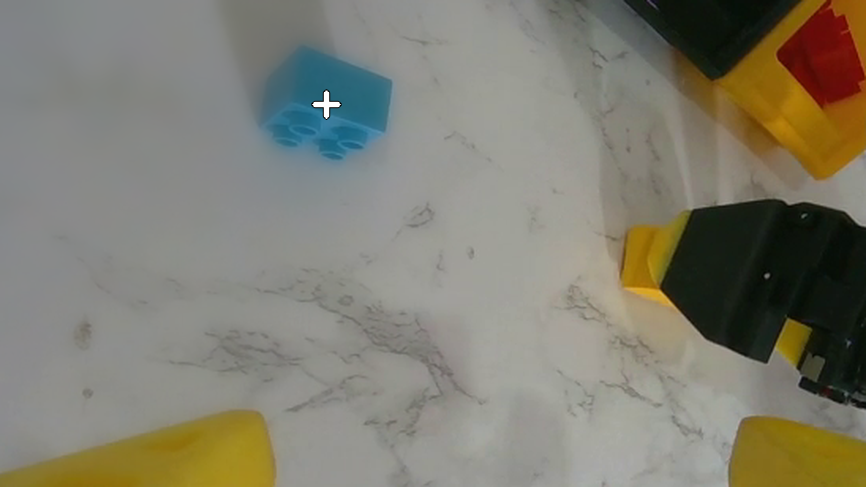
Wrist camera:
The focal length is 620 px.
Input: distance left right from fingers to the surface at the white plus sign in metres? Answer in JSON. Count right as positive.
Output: {"right_m": -0.054}
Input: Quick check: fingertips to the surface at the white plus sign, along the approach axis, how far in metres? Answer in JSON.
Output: {"answer_m": 0.116}
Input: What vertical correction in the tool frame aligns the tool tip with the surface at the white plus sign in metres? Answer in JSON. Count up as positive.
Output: {"up_m": 0.020}
